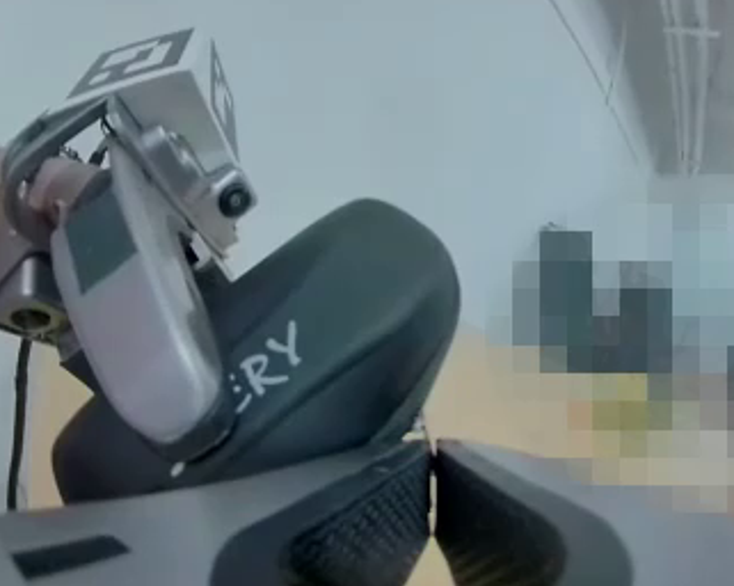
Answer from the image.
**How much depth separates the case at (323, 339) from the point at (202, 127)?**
The depth of the point at (202, 127) minus the depth of the case at (323, 339) comes out to 44 millimeters.

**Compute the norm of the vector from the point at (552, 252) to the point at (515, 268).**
Measured in 3D, the distance from the point at (552, 252) to the point at (515, 268) is 307 millimeters.

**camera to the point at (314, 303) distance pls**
The point at (314, 303) has a depth from the camera of 110 millimeters.

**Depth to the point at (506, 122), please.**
The point at (506, 122) sits 1175 millimeters from the camera.

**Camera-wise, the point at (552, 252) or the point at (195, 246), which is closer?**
The nearer to the camera, of the point at (552, 252) and the point at (195, 246), is the point at (195, 246).

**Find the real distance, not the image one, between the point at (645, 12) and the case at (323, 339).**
Taking depth into account, the point at (645, 12) and the case at (323, 339) are 3429 millimeters apart.

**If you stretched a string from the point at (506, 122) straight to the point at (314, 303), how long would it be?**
The estimated distance from the point at (314, 303) to the point at (506, 122) is 1372 millimeters.

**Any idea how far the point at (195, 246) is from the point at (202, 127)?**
The 3D distance between the point at (195, 246) and the point at (202, 127) comes to 56 millimeters.

